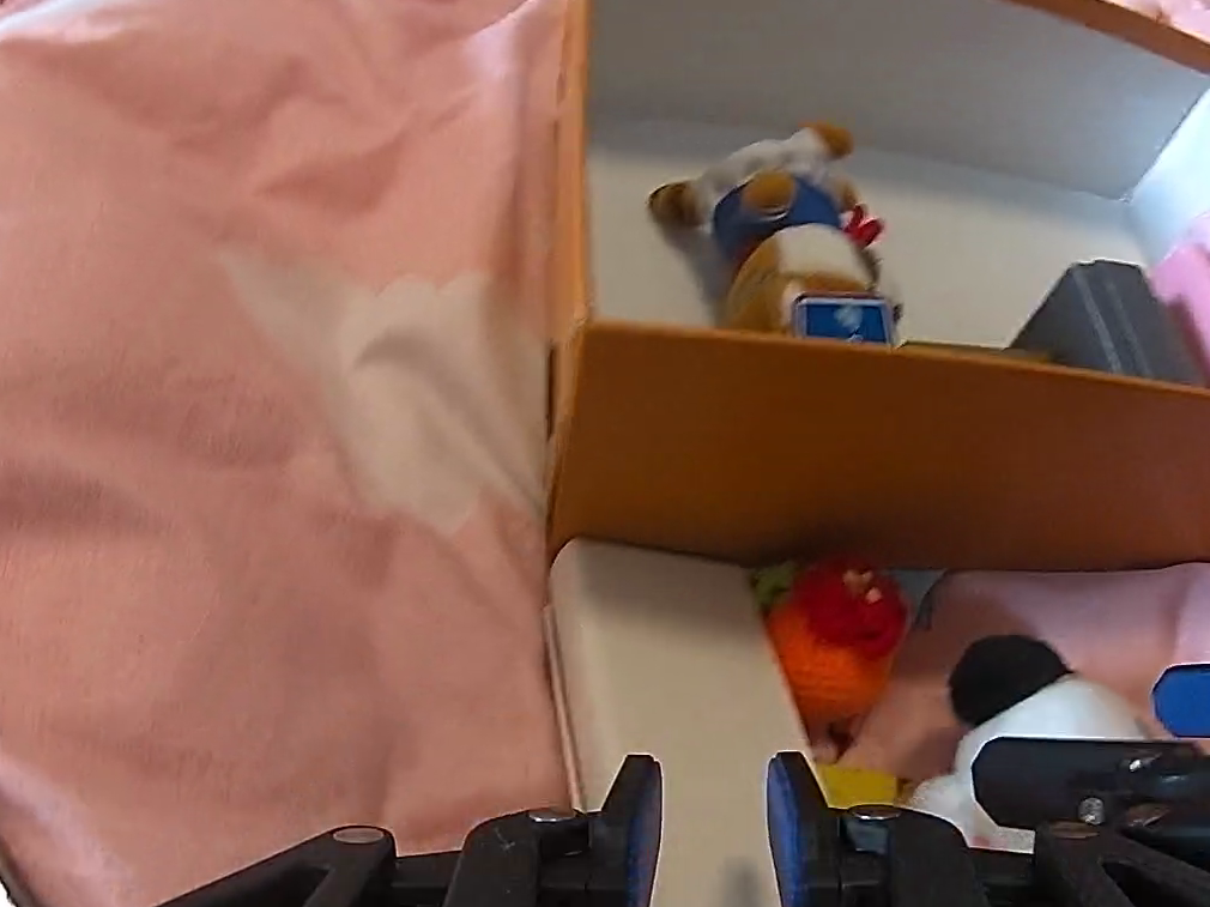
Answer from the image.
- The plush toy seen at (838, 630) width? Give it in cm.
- approximately 4.1 cm
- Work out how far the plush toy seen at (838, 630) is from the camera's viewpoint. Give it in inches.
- approximately 10.3 in
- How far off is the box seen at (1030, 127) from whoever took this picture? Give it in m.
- approximately 0.384 m
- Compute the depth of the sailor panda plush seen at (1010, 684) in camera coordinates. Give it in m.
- approximately 0.234 m
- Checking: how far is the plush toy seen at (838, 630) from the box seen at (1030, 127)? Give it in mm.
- approximately 288 mm
